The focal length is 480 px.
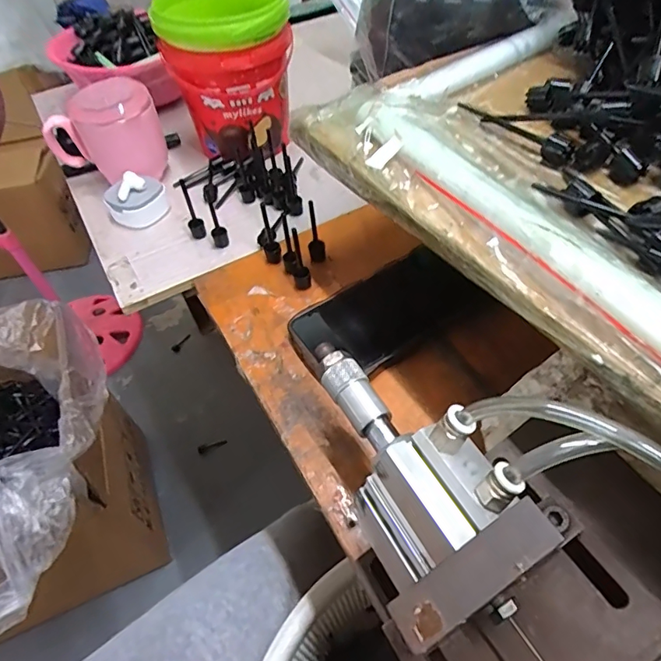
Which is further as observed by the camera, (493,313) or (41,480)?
(41,480)

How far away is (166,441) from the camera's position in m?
1.205

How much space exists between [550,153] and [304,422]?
0.234 metres

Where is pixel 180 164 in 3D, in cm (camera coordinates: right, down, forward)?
(-17.4, -19.3, 55.4)

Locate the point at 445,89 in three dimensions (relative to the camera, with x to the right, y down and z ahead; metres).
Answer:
(0.082, -0.171, 0.331)

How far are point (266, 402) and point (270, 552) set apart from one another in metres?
0.207

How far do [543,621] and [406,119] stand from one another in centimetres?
28.5

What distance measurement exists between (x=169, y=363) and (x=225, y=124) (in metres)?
0.890

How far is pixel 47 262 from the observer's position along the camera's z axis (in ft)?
4.882

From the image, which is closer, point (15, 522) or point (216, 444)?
point (15, 522)

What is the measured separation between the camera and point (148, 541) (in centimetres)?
85.6

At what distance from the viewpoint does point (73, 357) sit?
2.529 feet

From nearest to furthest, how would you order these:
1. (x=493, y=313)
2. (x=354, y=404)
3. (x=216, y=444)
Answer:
1. (x=354, y=404)
2. (x=493, y=313)
3. (x=216, y=444)

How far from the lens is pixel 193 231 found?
0.468 meters

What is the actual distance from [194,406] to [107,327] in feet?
1.080

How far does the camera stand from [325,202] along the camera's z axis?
0.488 meters

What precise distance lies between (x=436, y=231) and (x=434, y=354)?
0.130 metres

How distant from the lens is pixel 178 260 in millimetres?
462

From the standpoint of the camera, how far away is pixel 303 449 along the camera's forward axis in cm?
33.1

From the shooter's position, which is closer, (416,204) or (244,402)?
(416,204)

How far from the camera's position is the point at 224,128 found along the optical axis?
508mm

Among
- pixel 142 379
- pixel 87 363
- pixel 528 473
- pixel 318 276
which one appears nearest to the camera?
pixel 528 473

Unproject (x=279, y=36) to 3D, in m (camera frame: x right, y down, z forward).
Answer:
(-0.050, -0.286, 0.457)
